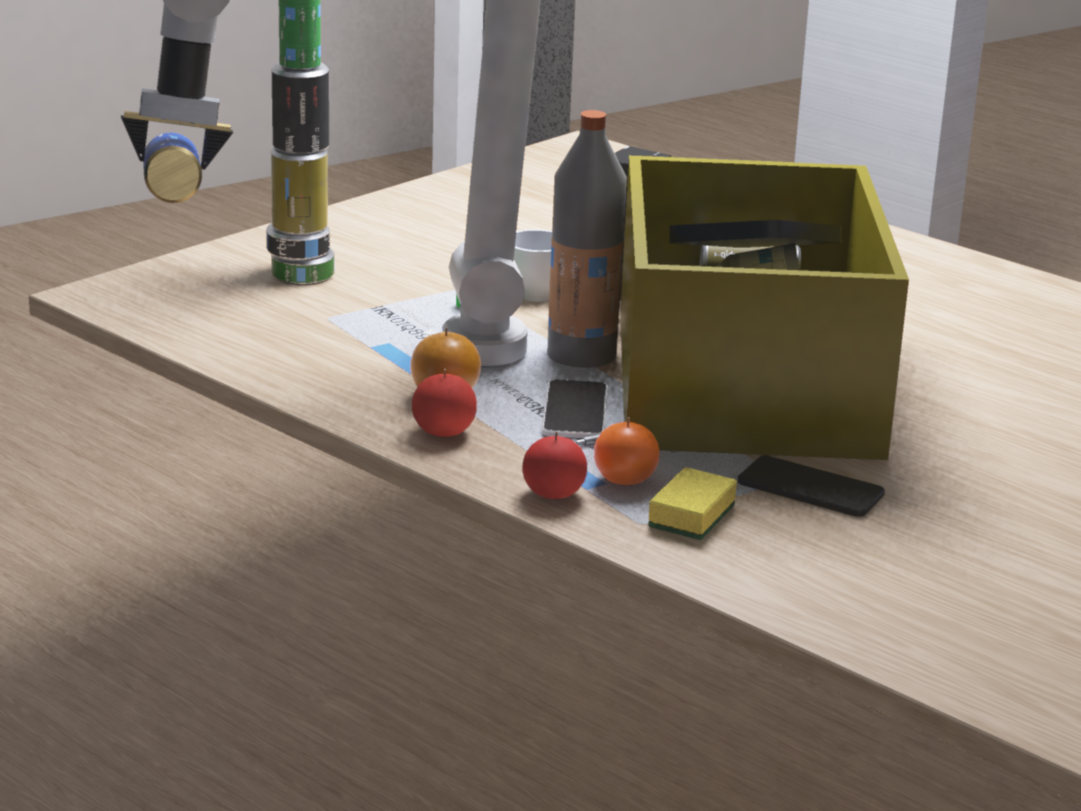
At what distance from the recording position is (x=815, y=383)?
238.5 centimetres

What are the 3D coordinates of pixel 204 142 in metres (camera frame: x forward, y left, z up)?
(2.482, 0.391, 0.306)

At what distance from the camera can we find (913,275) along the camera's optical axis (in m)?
2.97

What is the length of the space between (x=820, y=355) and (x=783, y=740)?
0.80m

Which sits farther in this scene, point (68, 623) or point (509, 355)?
point (68, 623)

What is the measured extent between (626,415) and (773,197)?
44.3 centimetres

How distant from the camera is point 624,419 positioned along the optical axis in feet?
8.09

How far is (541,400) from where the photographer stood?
8.322 feet

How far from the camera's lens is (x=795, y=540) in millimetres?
2239

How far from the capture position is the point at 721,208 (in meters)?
2.71

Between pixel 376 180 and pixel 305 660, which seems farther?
pixel 376 180

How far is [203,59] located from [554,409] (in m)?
0.57

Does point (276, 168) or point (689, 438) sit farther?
point (276, 168)

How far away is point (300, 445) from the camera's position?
148.79 inches

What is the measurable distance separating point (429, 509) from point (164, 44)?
1.30m

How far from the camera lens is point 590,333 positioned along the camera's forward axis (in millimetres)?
2612

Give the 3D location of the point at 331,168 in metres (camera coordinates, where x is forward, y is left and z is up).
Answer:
(5.194, 0.509, 0.579)
